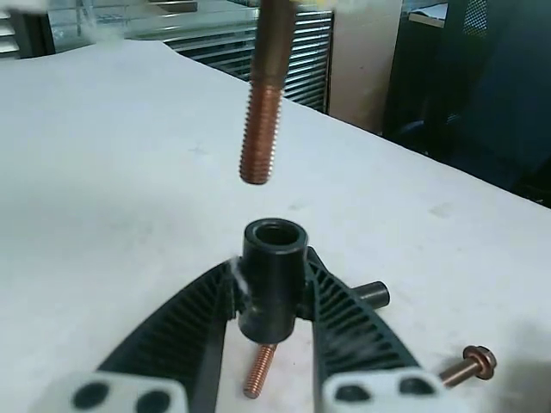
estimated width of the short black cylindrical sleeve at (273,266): 2 cm
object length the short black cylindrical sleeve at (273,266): 4 cm
